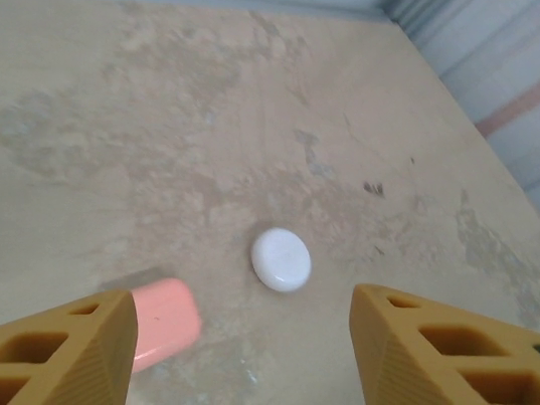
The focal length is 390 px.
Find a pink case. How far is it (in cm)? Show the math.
Pixel: (168, 319)
Edge pixels: (166, 279), (167, 357)
Apparent span = √((167 − 166)² + (357 − 279)²) = 78 px
Actual span ≈ 4.5 cm
Depth = focal length × actual span / apparent span = 390 × 4.5 / 78 = 22.5 cm
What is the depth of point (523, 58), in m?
0.62
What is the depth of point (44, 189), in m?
0.27
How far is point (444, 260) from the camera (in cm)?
41.8
